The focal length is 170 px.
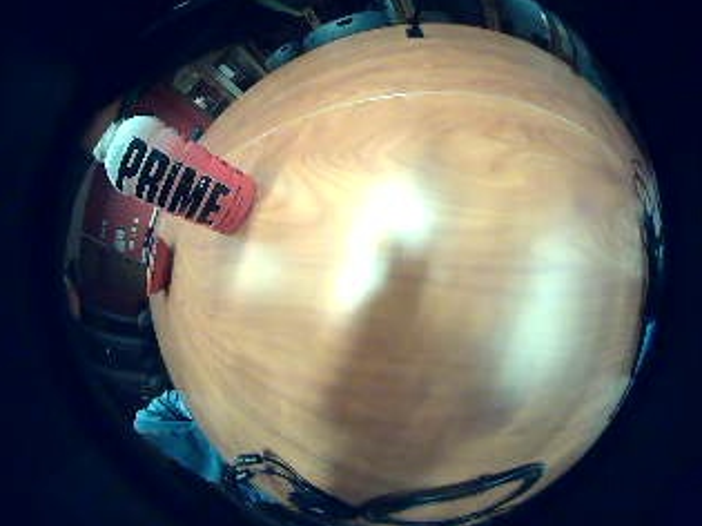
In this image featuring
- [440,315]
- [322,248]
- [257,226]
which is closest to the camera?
[440,315]

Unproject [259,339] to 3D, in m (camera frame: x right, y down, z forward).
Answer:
(-0.062, 0.053, 0.101)

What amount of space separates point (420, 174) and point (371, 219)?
0.03 m

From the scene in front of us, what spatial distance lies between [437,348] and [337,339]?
45 millimetres

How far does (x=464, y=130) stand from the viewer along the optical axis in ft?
0.21

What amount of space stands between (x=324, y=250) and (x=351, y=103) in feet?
0.46

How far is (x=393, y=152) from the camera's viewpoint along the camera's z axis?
0.08 m

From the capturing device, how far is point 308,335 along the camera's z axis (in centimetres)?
8.5

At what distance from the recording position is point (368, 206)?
0.08 metres

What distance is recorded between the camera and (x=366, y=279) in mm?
76

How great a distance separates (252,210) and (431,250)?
14.6cm

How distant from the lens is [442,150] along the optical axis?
69mm

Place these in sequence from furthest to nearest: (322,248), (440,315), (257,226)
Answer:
1. (257,226)
2. (322,248)
3. (440,315)

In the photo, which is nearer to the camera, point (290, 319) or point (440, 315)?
point (440, 315)

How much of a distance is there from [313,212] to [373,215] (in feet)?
0.13

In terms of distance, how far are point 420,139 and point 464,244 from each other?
0.07 meters

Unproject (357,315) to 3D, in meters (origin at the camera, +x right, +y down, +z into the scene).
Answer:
(0.003, 0.024, 0.075)

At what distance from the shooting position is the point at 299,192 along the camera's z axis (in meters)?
0.11

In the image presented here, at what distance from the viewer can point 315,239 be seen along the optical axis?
0.311 feet

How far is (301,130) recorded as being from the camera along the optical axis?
0.433 ft

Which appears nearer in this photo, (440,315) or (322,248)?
(440,315)

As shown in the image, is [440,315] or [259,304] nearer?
[440,315]

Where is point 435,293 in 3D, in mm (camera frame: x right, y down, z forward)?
(33, 12, 61)
